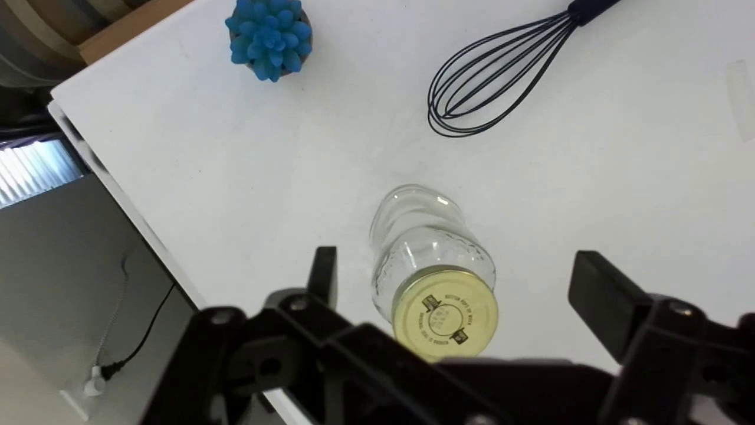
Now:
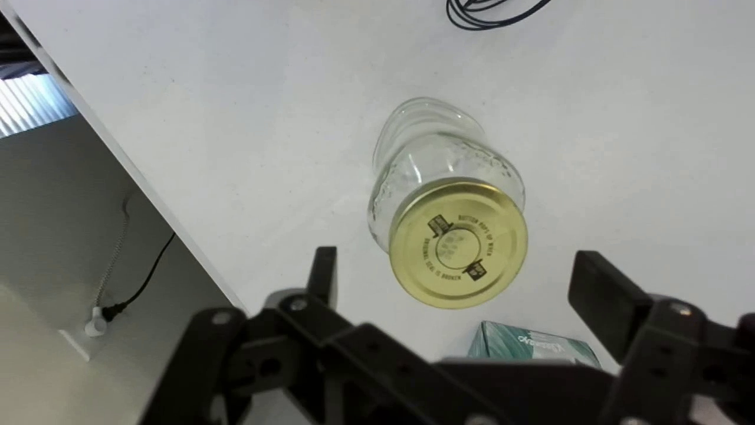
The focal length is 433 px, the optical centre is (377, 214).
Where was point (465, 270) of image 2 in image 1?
[451, 336]
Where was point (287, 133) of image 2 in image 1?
[296, 212]
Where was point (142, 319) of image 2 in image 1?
[138, 377]
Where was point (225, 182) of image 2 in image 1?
[240, 253]
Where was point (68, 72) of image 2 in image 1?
[106, 163]
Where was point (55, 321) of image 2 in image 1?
[56, 382]
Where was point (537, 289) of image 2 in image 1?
[514, 342]
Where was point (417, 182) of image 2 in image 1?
[412, 267]
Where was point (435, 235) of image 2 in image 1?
[428, 310]
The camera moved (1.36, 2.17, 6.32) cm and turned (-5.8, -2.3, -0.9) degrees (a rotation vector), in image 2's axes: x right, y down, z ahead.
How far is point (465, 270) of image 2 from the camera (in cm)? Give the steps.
Same point in image 1: (451, 336)
Lens distortion: small
With the camera's turn undone = (451, 336) rotated by (5.8, 2.3, 0.9) degrees = (466, 292)
Disparity in y = 292 - 270 = 22 px
Pixels from centre = 292 - 214 = 78 px
Depth = (focal length * move down - pixels from centre * move ahead) / disparity = (433 * 2.17 - 78 * 6.32) / 22 = (939.61 - 492.96) / 22 = 446.65 / 22 = 20.3 cm
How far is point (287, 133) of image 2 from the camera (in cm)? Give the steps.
Same point in image 1: (296, 212)
Lens distortion: small
With the camera's turn undone = (296, 212) rotated by (5.8, 2.3, 0.9) degrees = (314, 167)
Disparity in y = 167 - 133 = 34 px
Pixels from centre = 167 - 214 = -47 px
Depth = (focal length * move down - pixels from centre * move ahead) / disparity = (433 * 2.17 - (-47) * 6.32) / 34 = (939.61 - (-297.04)) / 34 = 1236.65 / 34 = 36.4 cm
